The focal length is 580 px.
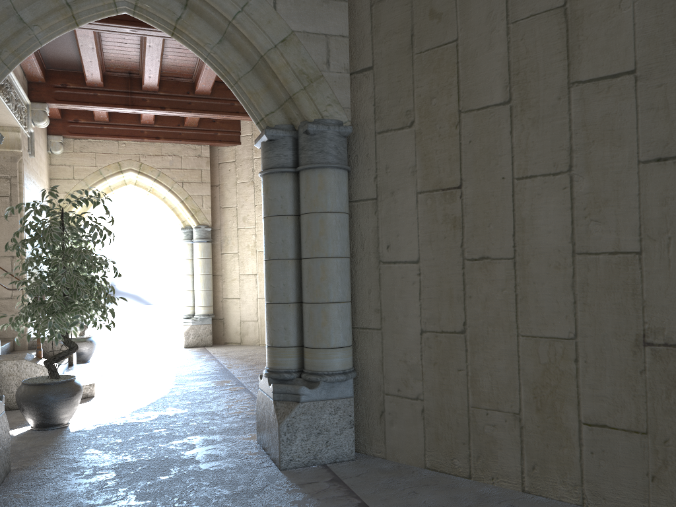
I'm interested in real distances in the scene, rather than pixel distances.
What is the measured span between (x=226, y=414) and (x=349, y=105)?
7.61 feet

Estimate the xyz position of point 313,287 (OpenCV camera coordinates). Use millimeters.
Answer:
(-127, 35, 3005)

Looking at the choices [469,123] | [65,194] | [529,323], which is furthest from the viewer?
[65,194]

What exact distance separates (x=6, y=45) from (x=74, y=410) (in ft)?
7.65

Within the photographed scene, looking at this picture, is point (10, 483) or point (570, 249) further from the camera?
point (10, 483)

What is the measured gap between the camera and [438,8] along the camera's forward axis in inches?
109

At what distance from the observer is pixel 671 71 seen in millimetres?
2119

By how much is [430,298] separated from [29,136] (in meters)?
5.32

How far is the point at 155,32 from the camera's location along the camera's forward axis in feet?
15.2

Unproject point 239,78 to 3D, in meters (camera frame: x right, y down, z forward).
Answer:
(-0.51, -1.05, 3.03)

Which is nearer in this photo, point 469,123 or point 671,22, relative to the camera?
point 671,22

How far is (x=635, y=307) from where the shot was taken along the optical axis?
2216mm

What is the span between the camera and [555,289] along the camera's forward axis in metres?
2.42

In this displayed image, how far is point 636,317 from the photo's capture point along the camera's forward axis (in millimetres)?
2212

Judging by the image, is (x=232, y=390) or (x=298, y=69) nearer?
(x=298, y=69)

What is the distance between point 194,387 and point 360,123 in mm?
3117

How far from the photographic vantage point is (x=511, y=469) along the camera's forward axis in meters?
2.57

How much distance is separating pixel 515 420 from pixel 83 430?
9.08 ft

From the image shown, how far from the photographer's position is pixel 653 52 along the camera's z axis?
2155 millimetres

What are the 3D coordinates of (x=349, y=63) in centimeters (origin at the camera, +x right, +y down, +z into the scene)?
(6, -117, 315)

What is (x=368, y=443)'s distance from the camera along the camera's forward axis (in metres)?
3.12

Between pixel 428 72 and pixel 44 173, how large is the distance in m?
6.18

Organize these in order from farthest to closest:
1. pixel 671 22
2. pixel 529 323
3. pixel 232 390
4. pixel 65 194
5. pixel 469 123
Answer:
1. pixel 65 194
2. pixel 232 390
3. pixel 469 123
4. pixel 529 323
5. pixel 671 22
